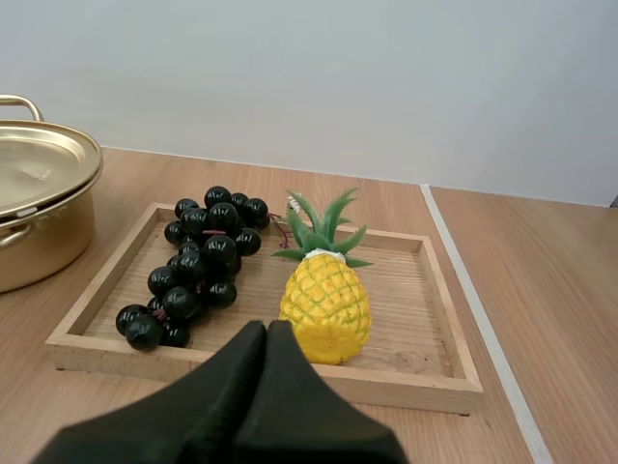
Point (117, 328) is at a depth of two hundred twenty-eight millimetres.
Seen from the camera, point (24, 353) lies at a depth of two hundred thirty-seven millimetres.
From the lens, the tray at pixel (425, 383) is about two hundred twenty-five millimetres away.
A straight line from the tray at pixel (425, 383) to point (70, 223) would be two hundred seventy-six millimetres long.
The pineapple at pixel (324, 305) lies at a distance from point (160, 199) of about two hundred sixty millimetres.
